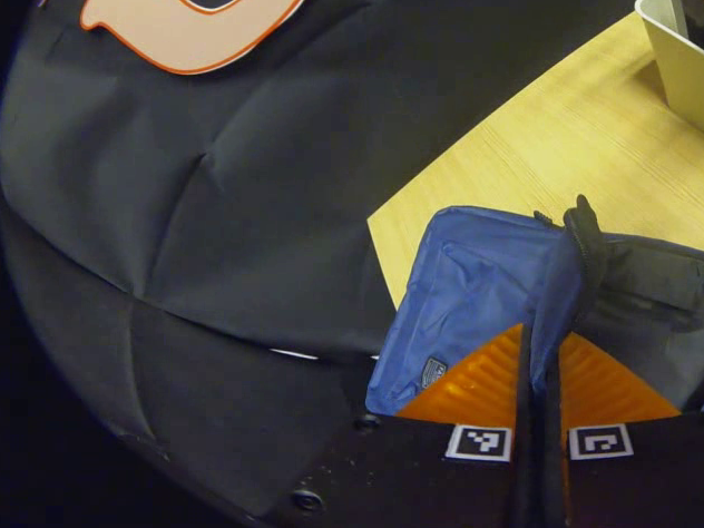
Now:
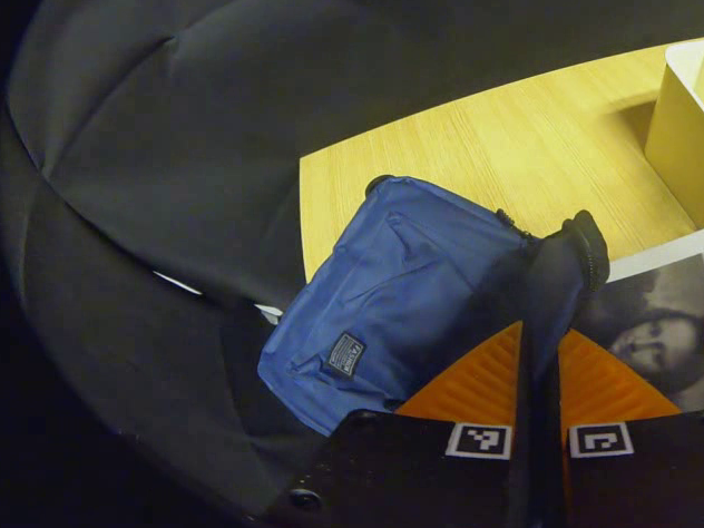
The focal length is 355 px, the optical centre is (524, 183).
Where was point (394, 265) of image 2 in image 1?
[459, 288]
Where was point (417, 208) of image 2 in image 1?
[466, 232]
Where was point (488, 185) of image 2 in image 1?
[533, 188]
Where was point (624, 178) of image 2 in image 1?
[659, 139]
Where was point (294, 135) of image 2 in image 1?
[351, 200]
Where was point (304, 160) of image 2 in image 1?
[371, 219]
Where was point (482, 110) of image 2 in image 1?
[509, 122]
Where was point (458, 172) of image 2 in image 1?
[506, 185]
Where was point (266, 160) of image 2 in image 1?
[336, 229]
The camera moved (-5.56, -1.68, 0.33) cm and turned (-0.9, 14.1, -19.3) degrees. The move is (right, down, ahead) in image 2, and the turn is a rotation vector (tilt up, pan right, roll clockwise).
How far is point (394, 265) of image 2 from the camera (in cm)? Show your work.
In image 1: (459, 288)
Lens distortion: too large to triangulate
Depth by eye: about 31.3 cm
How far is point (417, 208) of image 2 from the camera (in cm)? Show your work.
In image 1: (466, 232)
Lens distortion: small
With the camera's turn undone = (466, 232) rotated by (0.9, -14.1, 19.3) degrees = (359, 191)
Shift in x = 359 - 417 = -58 px
Pixels from centre = 359 - 524 = -165 px
Depth = (focal length * move right - pixels from centre * move ahead) / shift = (355 * (-5.56) - (-165) * 0.33) / (-58) = (-1973.8 - (-54.45)) / (-58) = -1919.35 / (-58) = 33.1 cm
